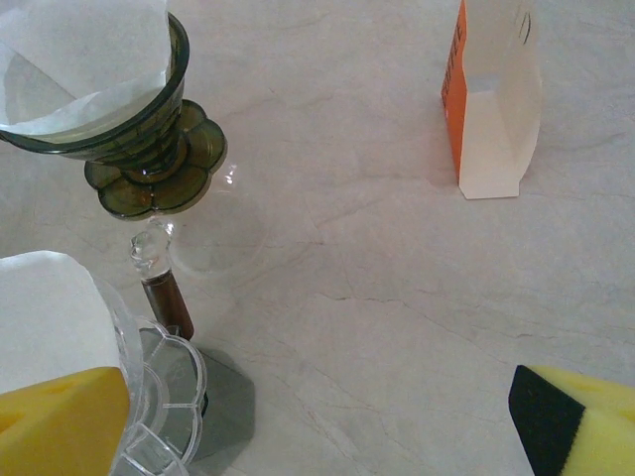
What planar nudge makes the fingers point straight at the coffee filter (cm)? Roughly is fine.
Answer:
left: 13 cm / up: 7 cm
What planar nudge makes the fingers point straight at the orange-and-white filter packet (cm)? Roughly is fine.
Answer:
right: 18 cm / up: 2 cm
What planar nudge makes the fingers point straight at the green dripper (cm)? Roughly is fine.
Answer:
left: 10 cm / up: 1 cm
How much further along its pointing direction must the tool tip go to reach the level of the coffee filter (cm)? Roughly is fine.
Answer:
16 cm
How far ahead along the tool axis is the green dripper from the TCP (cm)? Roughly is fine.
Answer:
16 cm
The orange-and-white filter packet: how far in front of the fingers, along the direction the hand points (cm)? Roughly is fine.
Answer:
33 cm
